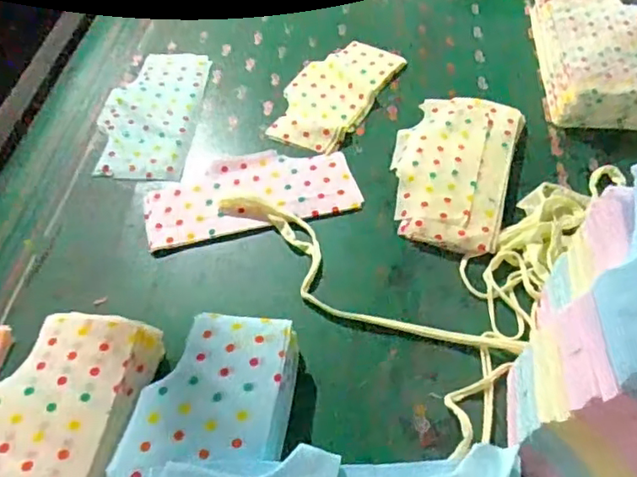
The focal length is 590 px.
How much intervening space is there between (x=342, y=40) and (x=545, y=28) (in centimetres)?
35.7

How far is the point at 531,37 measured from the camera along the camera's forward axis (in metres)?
1.055

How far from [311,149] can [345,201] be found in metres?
0.119

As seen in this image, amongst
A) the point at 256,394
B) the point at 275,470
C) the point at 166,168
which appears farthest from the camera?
the point at 166,168

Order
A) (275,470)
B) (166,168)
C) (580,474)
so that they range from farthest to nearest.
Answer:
(166,168)
(275,470)
(580,474)

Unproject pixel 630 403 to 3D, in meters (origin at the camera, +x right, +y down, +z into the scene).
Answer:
(0.221, 0.117, 0.405)

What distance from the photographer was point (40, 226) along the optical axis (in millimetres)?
844

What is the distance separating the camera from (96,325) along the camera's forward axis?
2.127 ft

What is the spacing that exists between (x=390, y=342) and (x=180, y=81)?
0.604 m

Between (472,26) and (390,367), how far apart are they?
0.713 m

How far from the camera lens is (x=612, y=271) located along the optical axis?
1.480 feet

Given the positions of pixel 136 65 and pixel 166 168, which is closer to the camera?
pixel 166 168

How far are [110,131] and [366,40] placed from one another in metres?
0.471

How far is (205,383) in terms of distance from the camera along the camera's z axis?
61.8 centimetres

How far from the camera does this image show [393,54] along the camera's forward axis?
1022 mm

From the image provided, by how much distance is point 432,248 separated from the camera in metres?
0.757

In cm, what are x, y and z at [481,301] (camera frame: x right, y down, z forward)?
(19.8, 7.6, 70.7)

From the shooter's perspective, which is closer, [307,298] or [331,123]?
[307,298]

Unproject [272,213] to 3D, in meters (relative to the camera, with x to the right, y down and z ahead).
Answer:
(-0.062, -0.034, 0.812)

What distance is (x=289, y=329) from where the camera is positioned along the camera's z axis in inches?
25.76

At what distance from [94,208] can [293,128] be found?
0.314 m

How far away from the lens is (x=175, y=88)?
100.8 cm

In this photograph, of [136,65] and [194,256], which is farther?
[136,65]
